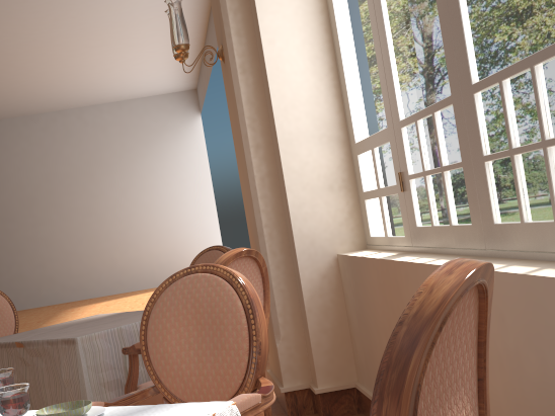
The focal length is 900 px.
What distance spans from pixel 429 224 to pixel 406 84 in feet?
1.72

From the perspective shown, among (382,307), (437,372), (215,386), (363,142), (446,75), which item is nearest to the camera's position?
(437,372)

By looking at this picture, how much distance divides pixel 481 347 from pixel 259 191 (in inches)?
130

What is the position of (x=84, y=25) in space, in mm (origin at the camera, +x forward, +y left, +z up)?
(12037, 2595, 2449)

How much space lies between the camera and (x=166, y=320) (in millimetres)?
2423

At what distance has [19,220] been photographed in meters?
18.5

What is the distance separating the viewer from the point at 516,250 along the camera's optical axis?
2554 millimetres

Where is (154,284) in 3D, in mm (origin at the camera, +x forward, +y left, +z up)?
(18768, 2596, -1623)

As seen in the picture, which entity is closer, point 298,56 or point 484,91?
point 484,91

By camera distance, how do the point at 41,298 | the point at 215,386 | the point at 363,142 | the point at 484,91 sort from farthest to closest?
the point at 41,298, the point at 363,142, the point at 484,91, the point at 215,386

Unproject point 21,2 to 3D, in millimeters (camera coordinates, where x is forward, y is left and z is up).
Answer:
(10426, 2988, 2402)

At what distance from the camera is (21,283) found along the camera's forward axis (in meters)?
18.4

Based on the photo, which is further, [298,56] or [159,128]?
[159,128]

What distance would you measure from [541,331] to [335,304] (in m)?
2.40

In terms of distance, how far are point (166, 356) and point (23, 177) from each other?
16.9 metres

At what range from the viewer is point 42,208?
18543 millimetres

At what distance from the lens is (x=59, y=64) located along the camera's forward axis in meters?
14.1

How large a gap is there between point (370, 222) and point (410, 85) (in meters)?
1.13

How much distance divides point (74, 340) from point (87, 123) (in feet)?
51.3

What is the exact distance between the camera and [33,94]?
16348 mm

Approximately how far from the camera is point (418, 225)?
3.52 m

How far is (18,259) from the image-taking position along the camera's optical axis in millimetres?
18442
